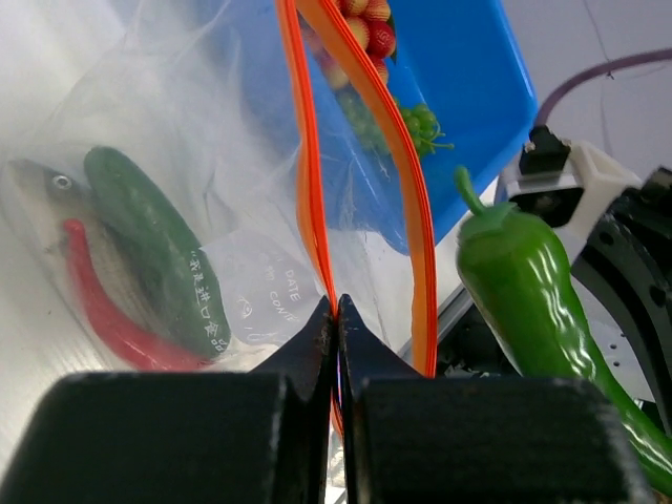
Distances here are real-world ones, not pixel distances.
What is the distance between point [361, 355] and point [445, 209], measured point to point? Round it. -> 0.30 m.
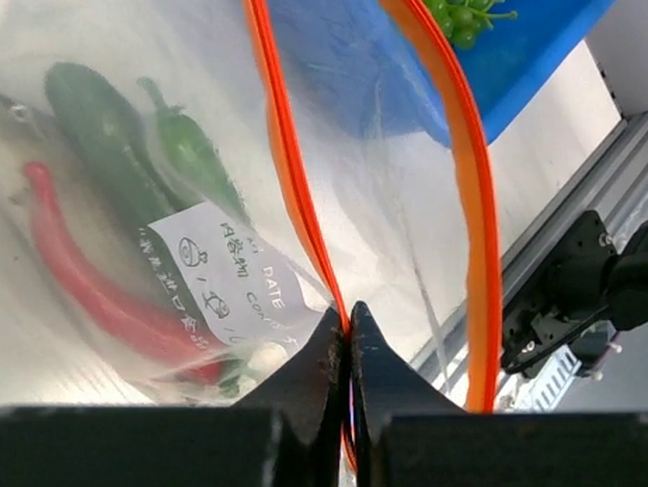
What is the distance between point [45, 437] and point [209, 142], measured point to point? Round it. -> 0.35 m.
